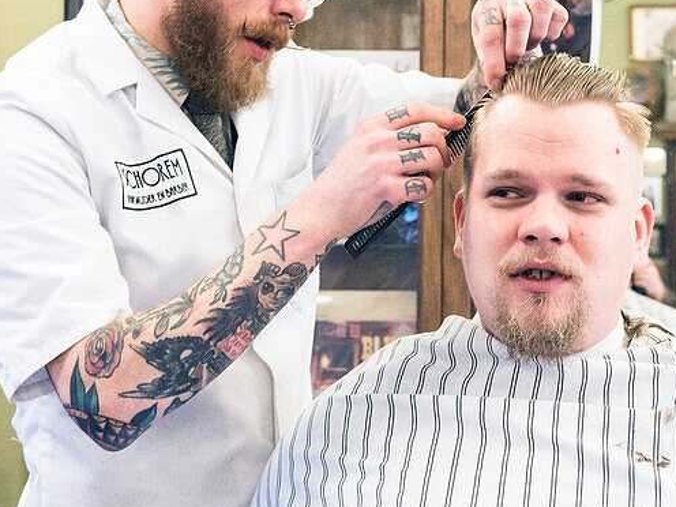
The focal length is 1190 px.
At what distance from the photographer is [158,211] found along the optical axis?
5.05 ft

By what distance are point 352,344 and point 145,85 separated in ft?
3.30

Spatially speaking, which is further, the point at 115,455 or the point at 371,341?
the point at 371,341

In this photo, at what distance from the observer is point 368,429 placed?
156 centimetres

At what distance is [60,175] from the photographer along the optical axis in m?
1.46

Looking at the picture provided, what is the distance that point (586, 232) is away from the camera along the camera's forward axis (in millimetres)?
1490

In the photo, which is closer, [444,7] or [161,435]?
[161,435]

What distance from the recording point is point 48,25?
2.76 m

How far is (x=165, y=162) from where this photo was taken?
5.11 ft

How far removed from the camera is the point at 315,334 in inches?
96.7

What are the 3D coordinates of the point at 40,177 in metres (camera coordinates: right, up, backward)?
(-0.35, 0.09, -1.44)

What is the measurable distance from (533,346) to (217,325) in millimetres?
441

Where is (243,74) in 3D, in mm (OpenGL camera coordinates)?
(-125, 237, -1581)

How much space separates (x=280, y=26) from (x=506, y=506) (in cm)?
67

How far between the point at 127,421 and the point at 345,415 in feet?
1.07

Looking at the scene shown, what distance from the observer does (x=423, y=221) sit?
2314 mm

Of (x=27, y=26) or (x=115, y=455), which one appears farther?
(x=27, y=26)

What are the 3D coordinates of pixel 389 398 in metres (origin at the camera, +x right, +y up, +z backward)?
(0.07, -0.19, -1.59)

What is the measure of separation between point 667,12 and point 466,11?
483mm

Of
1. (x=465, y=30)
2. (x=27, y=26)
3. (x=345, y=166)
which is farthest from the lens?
(x=27, y=26)

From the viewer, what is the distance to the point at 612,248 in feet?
4.98

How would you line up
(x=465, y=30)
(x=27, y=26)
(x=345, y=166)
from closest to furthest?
1. (x=345, y=166)
2. (x=465, y=30)
3. (x=27, y=26)

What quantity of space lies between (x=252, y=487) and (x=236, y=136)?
48cm
